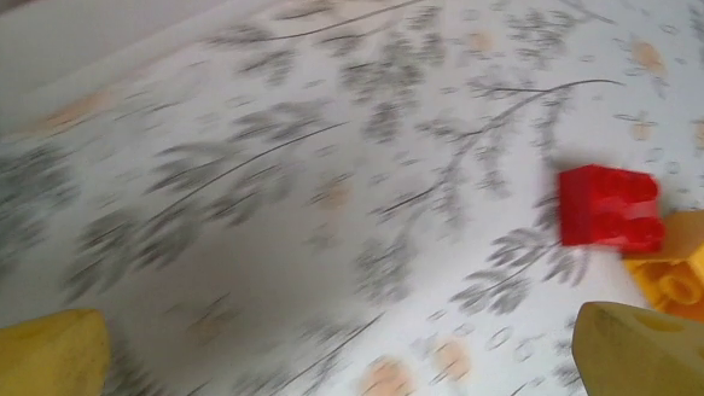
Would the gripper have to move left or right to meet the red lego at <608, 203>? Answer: I'd say right.
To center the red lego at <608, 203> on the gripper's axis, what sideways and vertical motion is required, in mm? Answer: To line the gripper up with the red lego at <608, 203> in its own frame, it should move 105 millimetres to the right and 24 millimetres down.
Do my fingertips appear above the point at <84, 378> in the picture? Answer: Yes.
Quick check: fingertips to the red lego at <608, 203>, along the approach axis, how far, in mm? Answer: Still 86 millimetres.
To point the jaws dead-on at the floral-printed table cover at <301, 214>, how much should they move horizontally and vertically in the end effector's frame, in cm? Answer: Move 1.3 centimetres to the left and 2.3 centimetres down.
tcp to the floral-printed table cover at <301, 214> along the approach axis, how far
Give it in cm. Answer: About 7.6 centimetres along the axis.
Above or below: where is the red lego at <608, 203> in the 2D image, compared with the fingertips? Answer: In the 2D image, the red lego at <608, 203> is above the fingertips.
